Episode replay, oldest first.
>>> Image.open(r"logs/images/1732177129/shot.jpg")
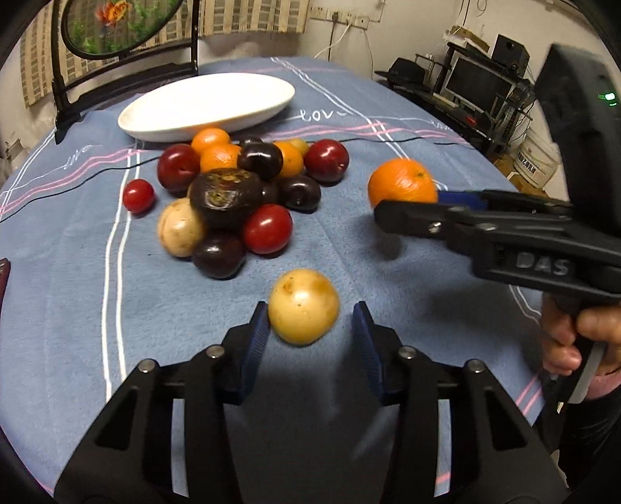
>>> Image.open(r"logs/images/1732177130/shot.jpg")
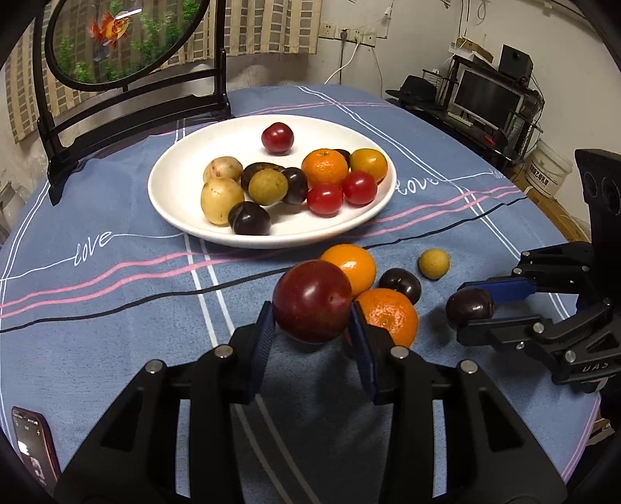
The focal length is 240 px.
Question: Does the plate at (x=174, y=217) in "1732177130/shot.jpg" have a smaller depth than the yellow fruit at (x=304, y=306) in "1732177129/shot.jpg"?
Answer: no

